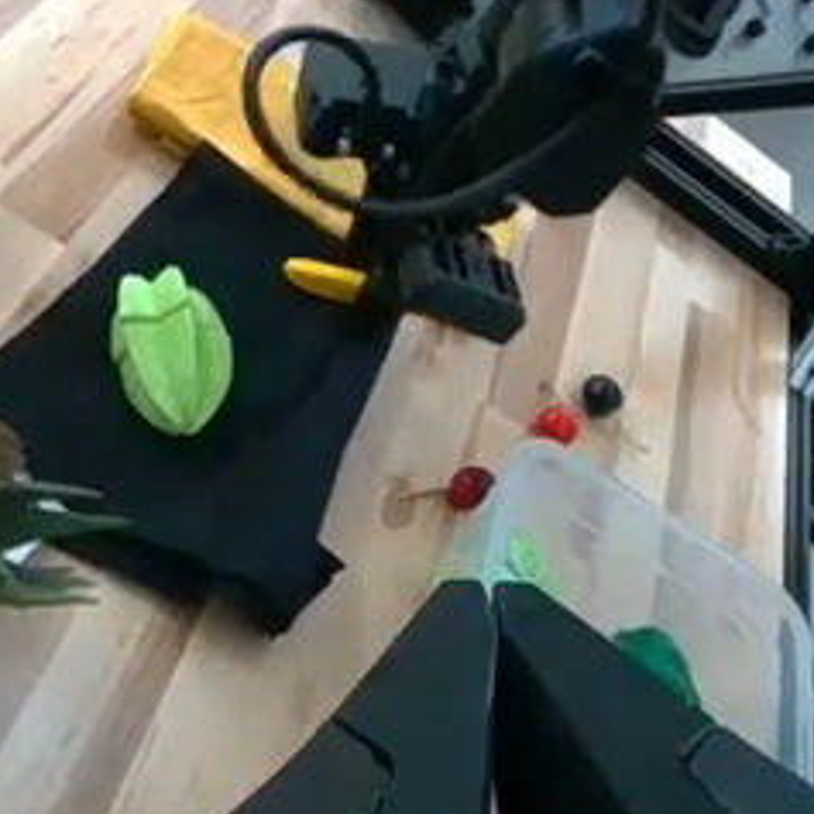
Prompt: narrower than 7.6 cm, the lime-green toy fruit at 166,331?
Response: Yep.

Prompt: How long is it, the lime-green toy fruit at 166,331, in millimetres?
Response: 69 mm.

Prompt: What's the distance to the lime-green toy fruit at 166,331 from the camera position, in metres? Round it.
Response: 0.48 m.

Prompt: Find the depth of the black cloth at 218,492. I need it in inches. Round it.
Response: 19 in.

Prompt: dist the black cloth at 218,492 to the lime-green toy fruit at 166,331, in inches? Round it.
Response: 3 in.

